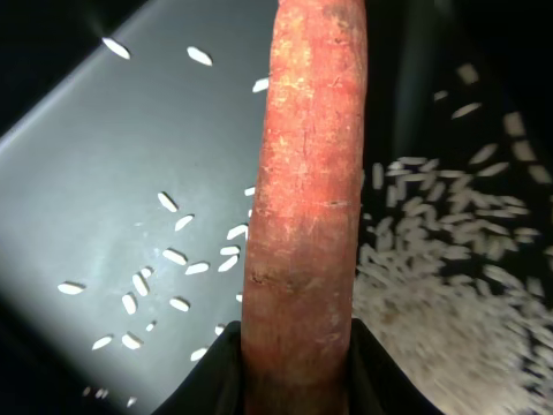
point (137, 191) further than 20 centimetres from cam No.
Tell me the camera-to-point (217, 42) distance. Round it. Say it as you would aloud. Ten centimetres.
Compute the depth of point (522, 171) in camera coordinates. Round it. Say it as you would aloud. Eleven centimetres.
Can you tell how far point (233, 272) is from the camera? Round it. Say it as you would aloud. Twelve centimetres.
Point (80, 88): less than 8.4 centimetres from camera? No.
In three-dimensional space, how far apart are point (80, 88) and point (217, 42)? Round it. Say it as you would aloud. Four centimetres.
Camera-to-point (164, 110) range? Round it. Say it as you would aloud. Eleven centimetres.
